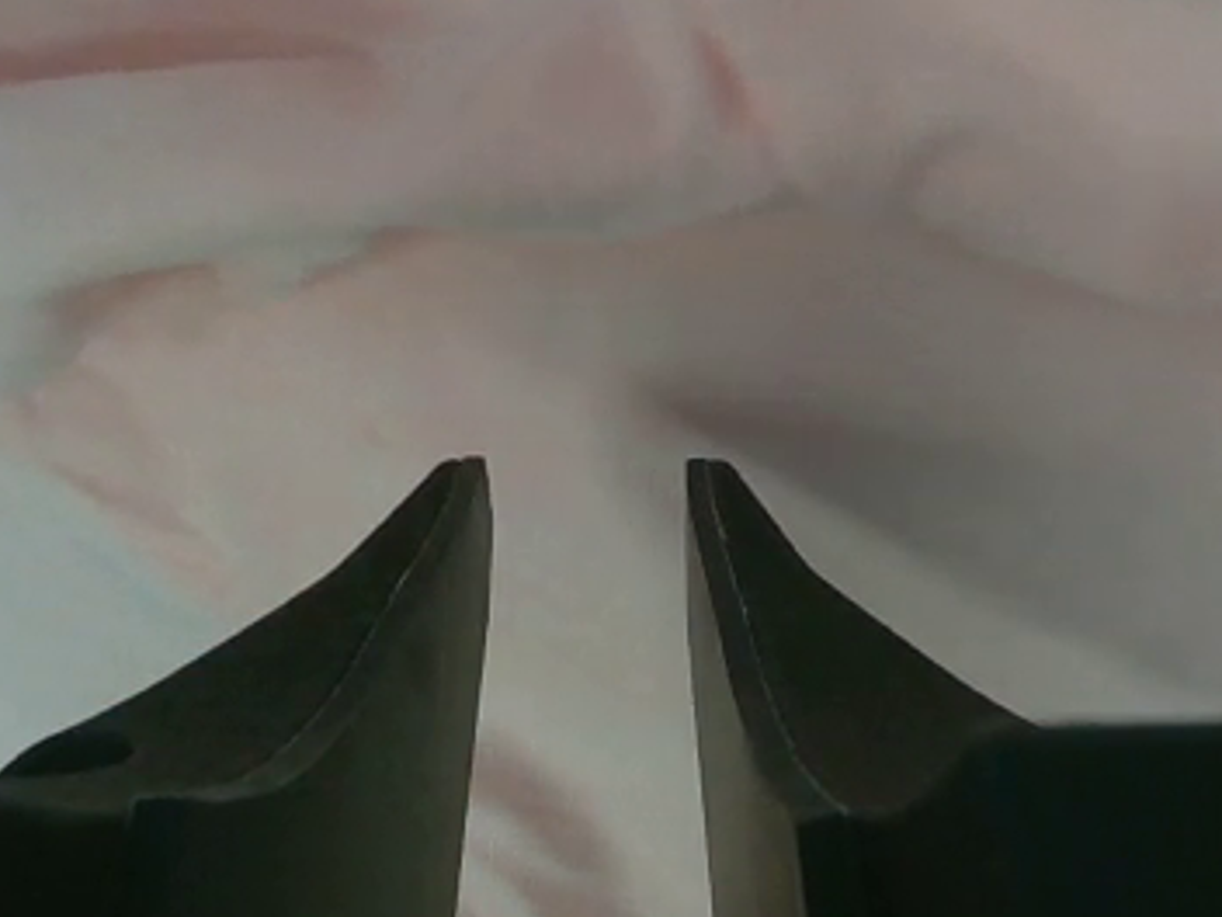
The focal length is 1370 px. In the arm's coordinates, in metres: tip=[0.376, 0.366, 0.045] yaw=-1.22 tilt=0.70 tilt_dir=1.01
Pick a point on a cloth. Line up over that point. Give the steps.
Cloth: at (1011, 8)
Spot straight below the gripper: (666, 420)
Offset right in the image ≈ 0.039 m
Offset up in the image ≈ 0.051 m
Image right, in the arm's axes = (cos(yaw), sin(yaw)) = (cos(-1.22), sin(-1.22)) = (0.344, -0.939)
Image up, in the arm's axes = (-sin(yaw), cos(yaw)) = (0.939, 0.344)
Move = offset right × image right + offset up × image up = 0.039 × (0.344, -0.939) + 0.051 × (0.939, 0.344) = (0.061, -0.019) m
New position = tip + move = (0.376, 0.366) + (0.061, -0.019) = (0.437, 0.347) m
Length of the move = √(0.061² + (-0.019)²) = 0.064 m
Lined up to begin with (within 0.02 m)? 0.064 ≥ 0.02, so no
